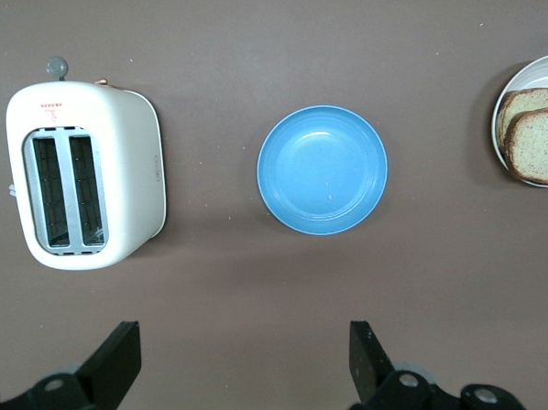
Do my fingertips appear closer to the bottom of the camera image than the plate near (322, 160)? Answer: Yes.
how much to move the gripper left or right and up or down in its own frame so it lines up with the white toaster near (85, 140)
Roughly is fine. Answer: Aligning the claw with the white toaster near (85, 140) in the gripper's frame takes 21 cm to the left and 10 cm up.
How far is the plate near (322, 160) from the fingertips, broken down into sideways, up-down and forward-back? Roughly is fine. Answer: Looks like 9 cm to the right, 8 cm up and 40 cm forward.
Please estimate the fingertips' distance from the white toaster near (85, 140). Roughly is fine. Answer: It measures 35 cm.
